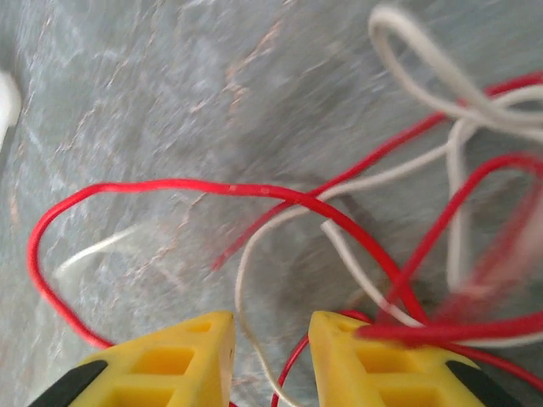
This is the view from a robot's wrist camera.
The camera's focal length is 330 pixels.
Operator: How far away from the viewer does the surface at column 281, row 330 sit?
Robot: 10.1cm
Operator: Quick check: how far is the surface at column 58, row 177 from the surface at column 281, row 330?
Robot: 13.9cm
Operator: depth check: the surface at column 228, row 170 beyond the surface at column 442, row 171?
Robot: yes
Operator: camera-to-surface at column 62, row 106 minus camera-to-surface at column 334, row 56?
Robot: 7.4cm
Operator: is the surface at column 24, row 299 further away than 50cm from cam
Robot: no
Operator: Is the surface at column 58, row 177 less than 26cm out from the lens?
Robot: yes
